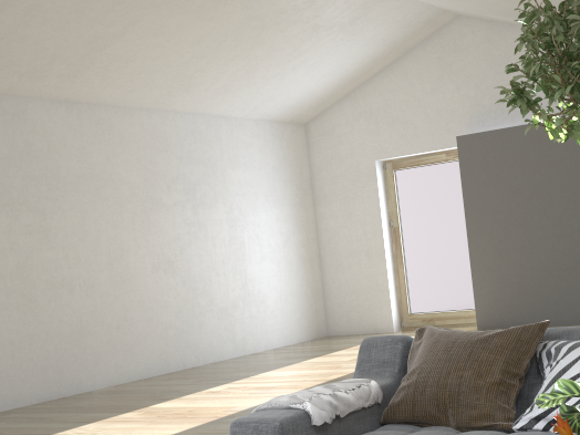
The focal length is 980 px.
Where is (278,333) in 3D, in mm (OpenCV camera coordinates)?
(-135, 1403, 11846)

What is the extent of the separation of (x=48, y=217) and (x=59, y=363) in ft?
4.41

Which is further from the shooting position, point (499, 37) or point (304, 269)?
point (304, 269)

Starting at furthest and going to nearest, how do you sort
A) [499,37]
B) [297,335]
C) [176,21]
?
[297,335] → [499,37] → [176,21]

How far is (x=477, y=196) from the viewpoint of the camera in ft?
36.4

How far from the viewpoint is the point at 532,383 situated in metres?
3.24

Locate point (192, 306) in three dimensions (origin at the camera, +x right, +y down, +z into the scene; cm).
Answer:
(-105, 96, 1066)

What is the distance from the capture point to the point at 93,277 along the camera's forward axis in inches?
377

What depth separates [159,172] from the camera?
10.5 metres

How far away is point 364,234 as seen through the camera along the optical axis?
40.5 feet

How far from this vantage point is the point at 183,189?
10755 mm

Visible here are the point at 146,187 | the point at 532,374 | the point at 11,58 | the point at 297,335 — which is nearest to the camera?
the point at 532,374

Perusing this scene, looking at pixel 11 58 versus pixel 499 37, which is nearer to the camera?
pixel 11 58

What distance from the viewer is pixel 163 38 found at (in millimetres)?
9179

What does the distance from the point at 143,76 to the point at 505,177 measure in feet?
13.5

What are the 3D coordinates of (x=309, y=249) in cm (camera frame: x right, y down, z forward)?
(25, 41, 1258)

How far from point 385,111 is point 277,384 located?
194 inches

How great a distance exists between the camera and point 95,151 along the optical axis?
979 cm

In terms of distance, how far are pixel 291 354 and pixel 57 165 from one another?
3.26 meters

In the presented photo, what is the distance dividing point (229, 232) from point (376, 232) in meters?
2.01

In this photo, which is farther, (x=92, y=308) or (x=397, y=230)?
(x=397, y=230)

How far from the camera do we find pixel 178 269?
1055 centimetres

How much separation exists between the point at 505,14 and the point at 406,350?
23.3 ft
